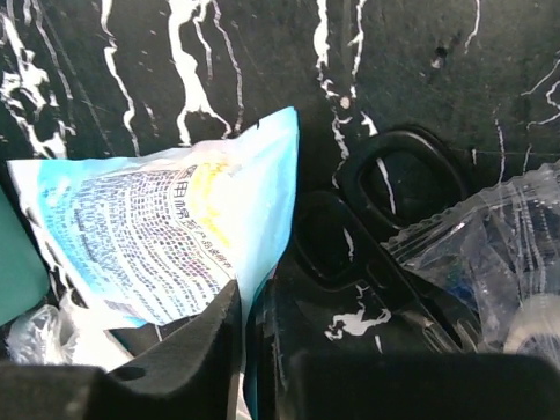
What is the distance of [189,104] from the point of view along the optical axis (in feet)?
0.53

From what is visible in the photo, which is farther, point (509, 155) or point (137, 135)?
point (137, 135)

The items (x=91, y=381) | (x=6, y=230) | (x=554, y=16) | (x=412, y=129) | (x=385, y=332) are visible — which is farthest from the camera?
(x=6, y=230)

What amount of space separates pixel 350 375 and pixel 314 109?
111mm

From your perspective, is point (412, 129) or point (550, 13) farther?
point (412, 129)

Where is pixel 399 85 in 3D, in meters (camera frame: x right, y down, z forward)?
(0.031, -0.032, 0.120)

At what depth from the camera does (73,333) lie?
0.26 m

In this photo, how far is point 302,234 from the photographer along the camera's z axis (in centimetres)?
15.4

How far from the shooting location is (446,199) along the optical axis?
0.402 ft

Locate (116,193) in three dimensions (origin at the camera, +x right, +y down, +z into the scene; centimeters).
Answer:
(-6.0, -0.6, 16.7)

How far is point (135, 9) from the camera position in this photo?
0.523 feet

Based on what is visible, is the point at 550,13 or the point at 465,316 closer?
the point at 550,13

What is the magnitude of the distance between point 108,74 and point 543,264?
161 millimetres

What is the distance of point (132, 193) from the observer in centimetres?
16.1

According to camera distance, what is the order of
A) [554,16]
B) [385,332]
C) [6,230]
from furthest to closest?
[6,230] → [385,332] → [554,16]

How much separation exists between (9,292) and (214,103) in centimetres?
17.9

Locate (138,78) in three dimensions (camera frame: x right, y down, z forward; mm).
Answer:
(-53, -49, 170)

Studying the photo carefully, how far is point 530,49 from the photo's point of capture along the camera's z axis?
0.10 metres

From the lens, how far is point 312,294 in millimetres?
163

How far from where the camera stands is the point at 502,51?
0.346 feet

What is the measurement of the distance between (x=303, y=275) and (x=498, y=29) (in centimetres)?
9.5

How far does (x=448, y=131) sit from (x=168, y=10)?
0.10 metres

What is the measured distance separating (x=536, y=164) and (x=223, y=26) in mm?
97
